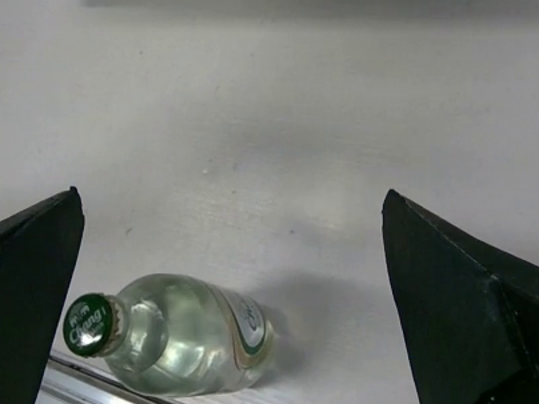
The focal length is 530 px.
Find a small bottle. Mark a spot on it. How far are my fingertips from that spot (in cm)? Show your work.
Where the fingertips would meet: at (229, 207), depth ≈ 14.9 cm
Small bottle: at (176, 335), depth ≈ 25.7 cm
Ahead = object depth - fingertip depth = 25.7 - 14.9 = 10.8 cm
Right of the fingertips ≈ -3.0 cm
Down from the fingertips ≈ 7.6 cm
Distance = √(ahead² + right² + down²) = √(10.8² + (-3.0)² + 7.6²) = 13.5 cm
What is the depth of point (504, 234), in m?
0.327
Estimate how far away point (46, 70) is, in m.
0.567
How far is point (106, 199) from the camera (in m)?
0.467
